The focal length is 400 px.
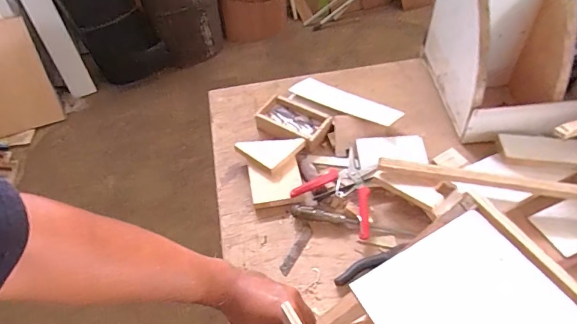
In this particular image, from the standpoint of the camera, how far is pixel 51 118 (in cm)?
188.9

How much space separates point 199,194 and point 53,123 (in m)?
0.832

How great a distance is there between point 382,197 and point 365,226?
77 mm

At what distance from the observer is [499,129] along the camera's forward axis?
0.751m

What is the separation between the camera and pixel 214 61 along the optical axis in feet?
6.888

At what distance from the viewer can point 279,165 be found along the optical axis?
0.766 m

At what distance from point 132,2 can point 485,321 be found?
74.73 inches

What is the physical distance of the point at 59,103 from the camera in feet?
6.433

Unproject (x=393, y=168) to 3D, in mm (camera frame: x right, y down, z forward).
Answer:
(179, 11, 687)

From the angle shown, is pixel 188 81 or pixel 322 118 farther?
pixel 188 81

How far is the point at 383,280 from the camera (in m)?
0.462

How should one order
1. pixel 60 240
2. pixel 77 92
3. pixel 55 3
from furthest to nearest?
pixel 77 92 > pixel 55 3 > pixel 60 240

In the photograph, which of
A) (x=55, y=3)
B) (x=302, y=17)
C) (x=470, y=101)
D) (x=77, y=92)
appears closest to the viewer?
(x=470, y=101)

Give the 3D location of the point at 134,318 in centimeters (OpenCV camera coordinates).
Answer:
(-51.6, 52.2, 134.7)

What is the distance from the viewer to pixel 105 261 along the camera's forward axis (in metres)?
0.381

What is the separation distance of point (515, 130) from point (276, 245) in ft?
1.603

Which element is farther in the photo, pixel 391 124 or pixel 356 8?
pixel 356 8

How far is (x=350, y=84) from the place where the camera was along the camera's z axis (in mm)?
913

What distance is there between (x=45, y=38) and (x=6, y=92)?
0.297m

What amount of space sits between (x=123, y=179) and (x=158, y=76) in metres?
0.653

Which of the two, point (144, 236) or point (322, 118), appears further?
point (322, 118)

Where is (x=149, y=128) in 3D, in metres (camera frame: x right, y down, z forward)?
(-0.645, -0.155, 1.866)

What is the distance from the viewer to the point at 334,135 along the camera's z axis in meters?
0.806
